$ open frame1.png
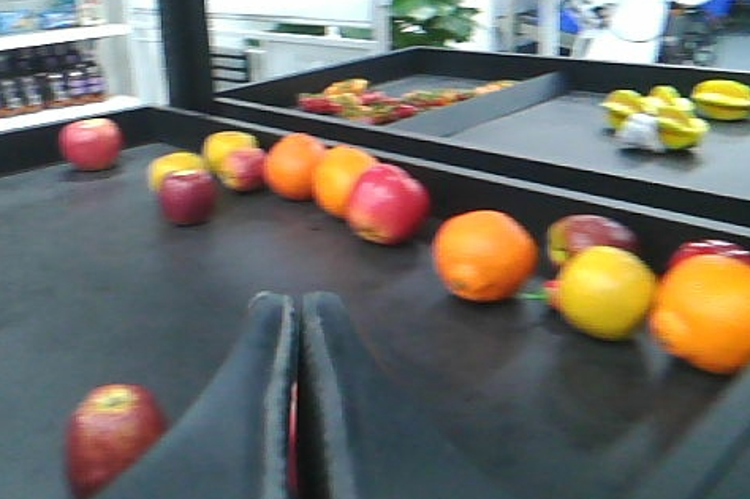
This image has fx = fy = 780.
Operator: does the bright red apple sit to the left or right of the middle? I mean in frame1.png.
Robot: left
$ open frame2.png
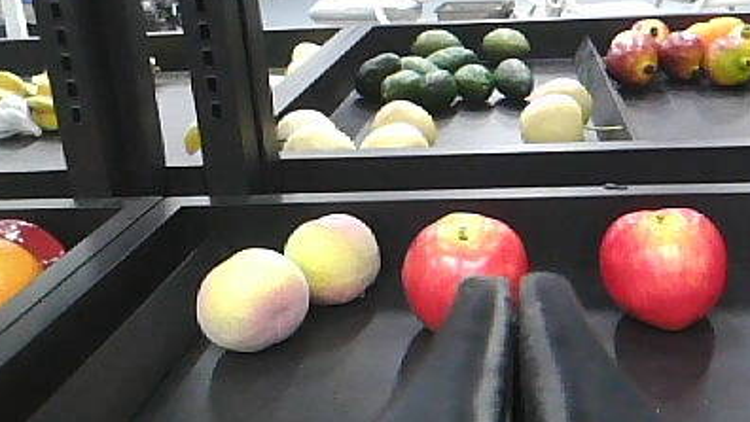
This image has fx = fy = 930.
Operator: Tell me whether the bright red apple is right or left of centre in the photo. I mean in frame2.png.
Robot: right
